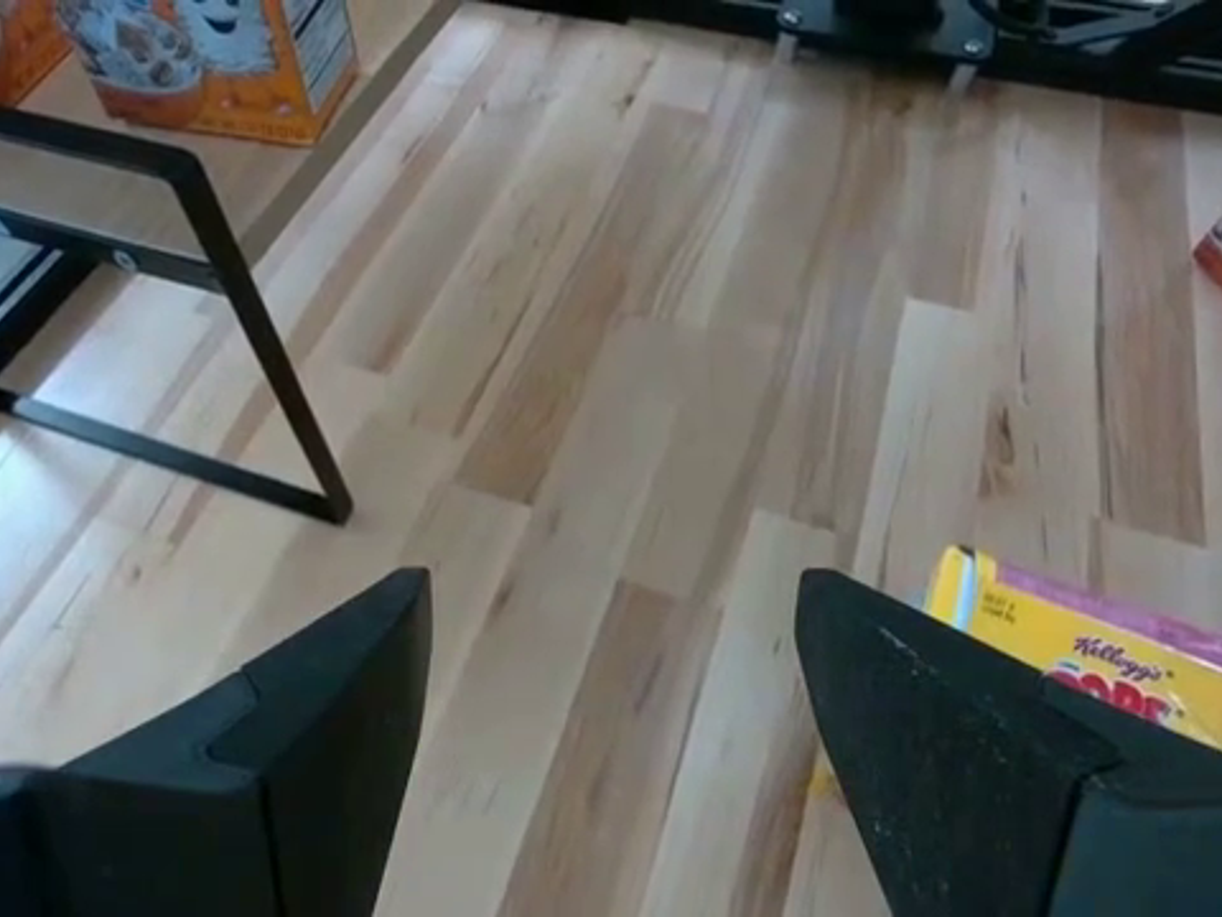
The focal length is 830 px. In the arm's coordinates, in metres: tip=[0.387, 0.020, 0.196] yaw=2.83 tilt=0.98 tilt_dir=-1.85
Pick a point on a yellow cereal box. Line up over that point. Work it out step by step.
Yellow cereal box: at (1174, 673)
Going straight down, the gripper lands at: (608, 880)
Gap right in the picture ≈ 0.125 m
Gap up in the picture ≈ 0.019 m
Picture right, in the arm's axes = (cos(yaw), sin(yaw)) = (cos(2.83), sin(2.83)) = (-0.952, 0.307)
Picture up, in the arm's axes = (-sin(yaw), cos(yaw)) = (-0.307, -0.952)
Move = gap right * picture right + gap up * picture up = 0.125 * (-0.952, 0.307) + 0.019 * (-0.307, -0.952) = (-0.125, 0.020) m
New position = tip + move = (0.387, 0.020) + (-0.125, 0.020) = (0.262, 0.040) m
Distance to move = sqrt((-0.125)^2 + 0.020^2) = 0.127 m
Already lined up (within 0.02 m)? 0.127 >= 0.02, so no
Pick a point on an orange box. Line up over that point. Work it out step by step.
Orange box: at (235, 67)
Going straight down, the gripper lands at: (608, 880)
Gap right in the picture ≈ -0.102 m
Gap up in the picture ≈ 0.184 m
Picture right, in the arm's axes = (cos(yaw), sin(yaw)) = (cos(2.83), sin(2.83)) = (-0.952, 0.307)
Picture up, in the arm's axes = (-sin(yaw), cos(yaw)) = (-0.307, -0.952)
Move = gap right * picture right + gap up * picture up = -0.102 * (-0.952, 0.307) + 0.184 * (-0.307, -0.952) = (0.041, -0.206) m
New position = tip + move = (0.387, 0.020) + (0.041, -0.206) = (0.428, -0.186) m
Distance to move = sqrt(0.041^2 + (-0.206)^2) = 0.210 m
Already lined up (within 0.02 m)? 0.210 >= 0.02, so no
